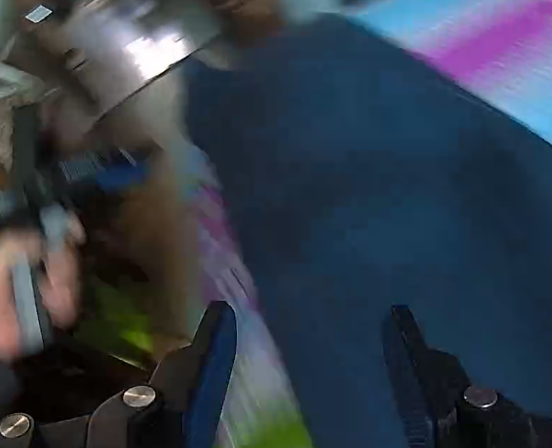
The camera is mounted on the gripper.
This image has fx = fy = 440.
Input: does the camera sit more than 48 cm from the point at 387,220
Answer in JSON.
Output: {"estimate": false}
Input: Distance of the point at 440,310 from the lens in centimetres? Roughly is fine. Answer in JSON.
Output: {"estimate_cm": 20}
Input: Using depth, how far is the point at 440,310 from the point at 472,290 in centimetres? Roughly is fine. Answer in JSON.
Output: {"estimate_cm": 2}
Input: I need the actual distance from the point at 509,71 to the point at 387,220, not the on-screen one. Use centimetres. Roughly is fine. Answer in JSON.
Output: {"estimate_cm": 18}
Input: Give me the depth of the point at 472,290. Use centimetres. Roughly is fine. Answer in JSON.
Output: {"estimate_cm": 20}
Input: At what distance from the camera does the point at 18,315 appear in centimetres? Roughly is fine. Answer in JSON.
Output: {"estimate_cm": 30}
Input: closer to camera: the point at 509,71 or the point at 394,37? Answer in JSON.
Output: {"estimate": "point at 509,71"}
